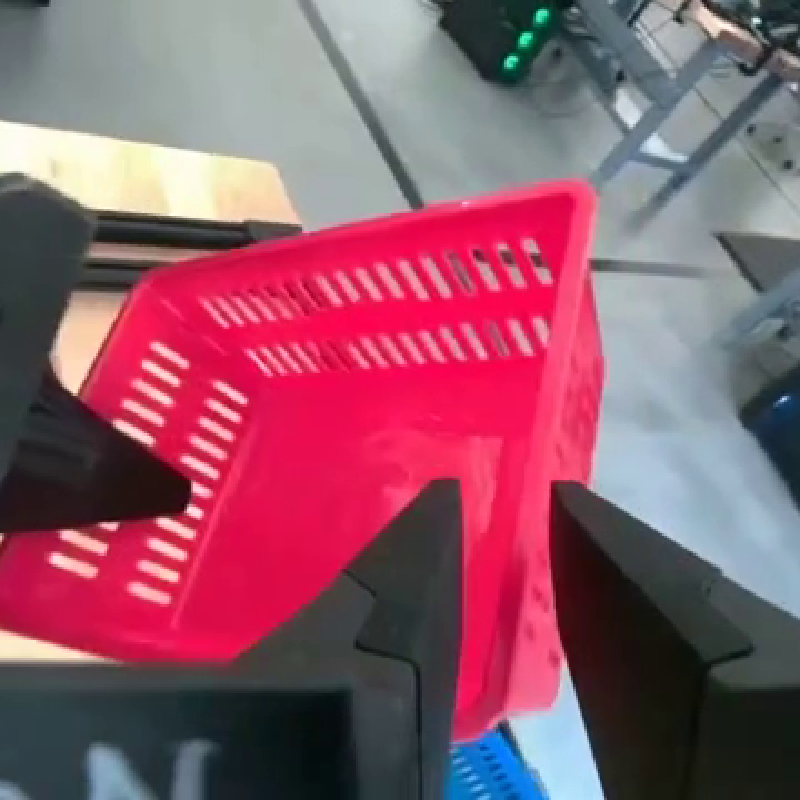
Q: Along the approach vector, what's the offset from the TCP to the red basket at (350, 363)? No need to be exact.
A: 13 centimetres
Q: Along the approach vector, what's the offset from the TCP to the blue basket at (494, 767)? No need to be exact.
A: 28 centimetres
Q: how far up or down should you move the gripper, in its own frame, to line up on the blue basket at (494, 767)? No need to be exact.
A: down 35 centimetres
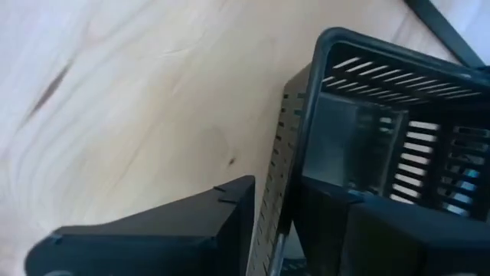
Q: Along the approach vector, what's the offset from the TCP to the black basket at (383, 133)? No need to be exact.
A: 7 centimetres
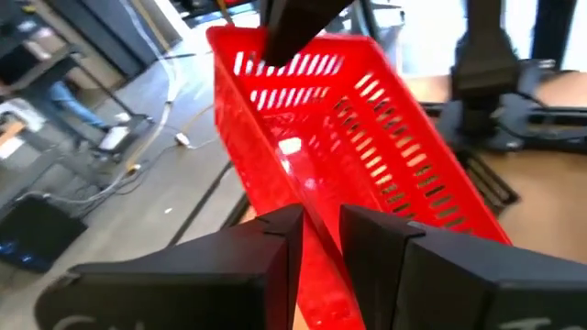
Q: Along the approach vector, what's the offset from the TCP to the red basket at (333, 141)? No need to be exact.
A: 14 centimetres
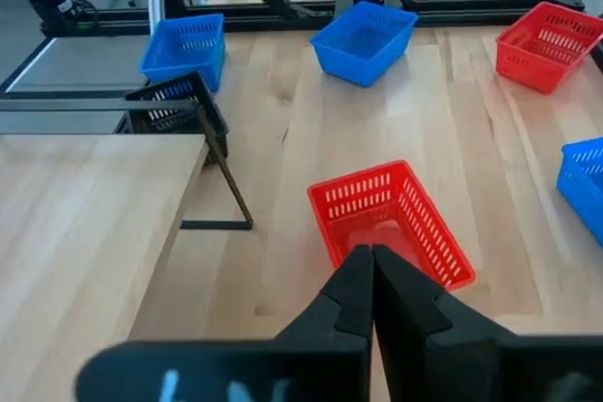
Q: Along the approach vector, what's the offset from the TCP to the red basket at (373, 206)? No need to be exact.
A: 30 centimetres
